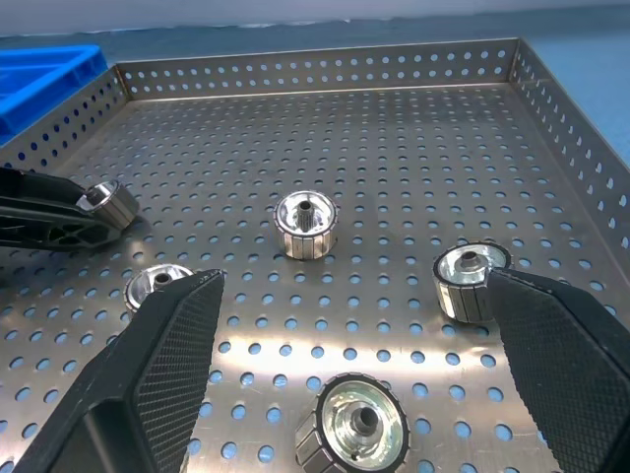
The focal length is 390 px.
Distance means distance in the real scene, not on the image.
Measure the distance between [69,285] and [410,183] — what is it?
243 millimetres

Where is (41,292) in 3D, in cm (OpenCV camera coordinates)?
(-16.7, 3.6, 24.3)

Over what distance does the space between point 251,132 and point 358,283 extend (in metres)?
0.210

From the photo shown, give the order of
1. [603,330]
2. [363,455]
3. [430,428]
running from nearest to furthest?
[603,330], [363,455], [430,428]

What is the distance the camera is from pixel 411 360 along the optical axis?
18.9 centimetres

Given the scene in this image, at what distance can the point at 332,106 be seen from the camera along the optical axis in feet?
1.293

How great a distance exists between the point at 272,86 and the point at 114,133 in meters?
0.172

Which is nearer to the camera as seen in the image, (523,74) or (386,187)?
(386,187)

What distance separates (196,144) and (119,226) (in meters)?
0.127

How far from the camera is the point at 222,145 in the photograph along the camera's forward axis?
36.2 cm

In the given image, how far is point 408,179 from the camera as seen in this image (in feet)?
0.968

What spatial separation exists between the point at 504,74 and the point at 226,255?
1.113 feet

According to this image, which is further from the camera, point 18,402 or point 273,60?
point 273,60

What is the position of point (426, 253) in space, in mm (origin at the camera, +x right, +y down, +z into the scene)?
(73, 11, 239)

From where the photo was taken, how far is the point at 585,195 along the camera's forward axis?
253 millimetres

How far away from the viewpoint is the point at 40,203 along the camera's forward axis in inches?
9.60

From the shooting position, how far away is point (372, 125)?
14.16 inches

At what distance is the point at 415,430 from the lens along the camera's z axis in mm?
164

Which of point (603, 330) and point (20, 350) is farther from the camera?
point (20, 350)

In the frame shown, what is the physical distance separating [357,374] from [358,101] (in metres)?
0.310

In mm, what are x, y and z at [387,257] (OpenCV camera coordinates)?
(49, 14, 240)

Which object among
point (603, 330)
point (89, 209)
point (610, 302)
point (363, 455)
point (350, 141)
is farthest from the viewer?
point (350, 141)

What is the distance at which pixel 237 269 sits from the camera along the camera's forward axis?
0.244 metres
